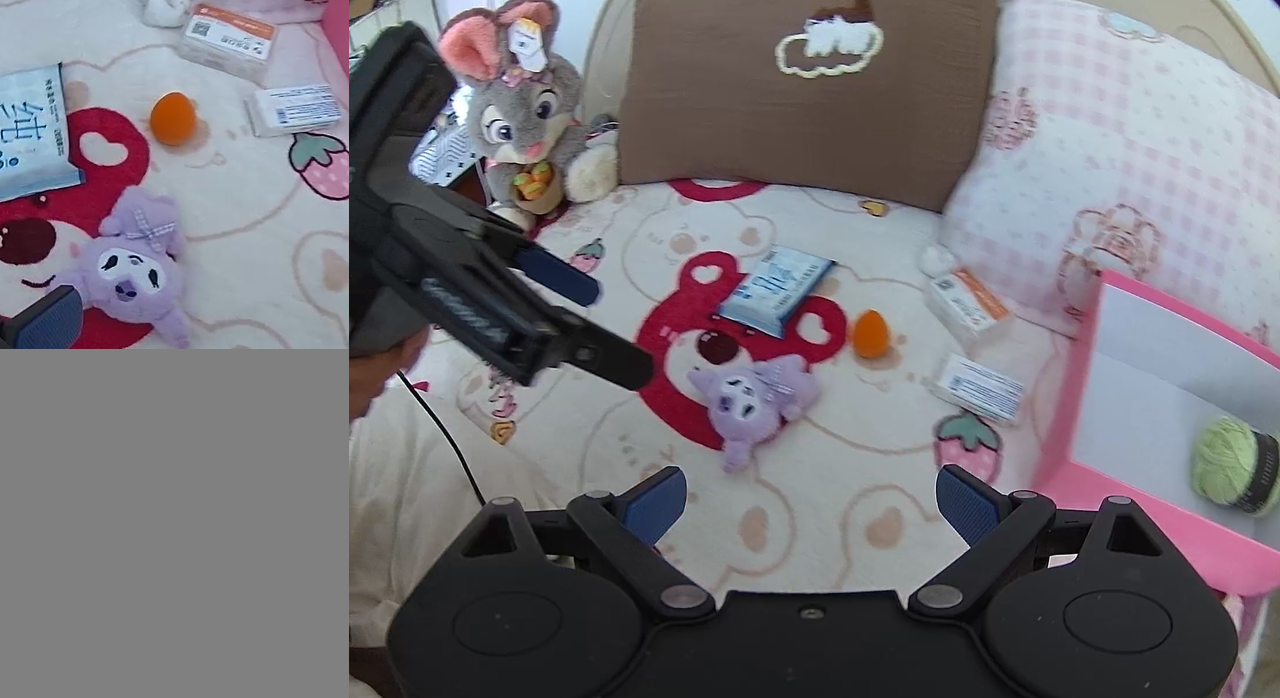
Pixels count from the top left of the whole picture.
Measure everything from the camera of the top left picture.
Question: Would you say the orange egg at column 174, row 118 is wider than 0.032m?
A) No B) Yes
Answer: B

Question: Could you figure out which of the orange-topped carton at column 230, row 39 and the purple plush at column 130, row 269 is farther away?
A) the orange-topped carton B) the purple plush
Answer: A

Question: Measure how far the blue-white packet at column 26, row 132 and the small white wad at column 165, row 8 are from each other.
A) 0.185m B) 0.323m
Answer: A

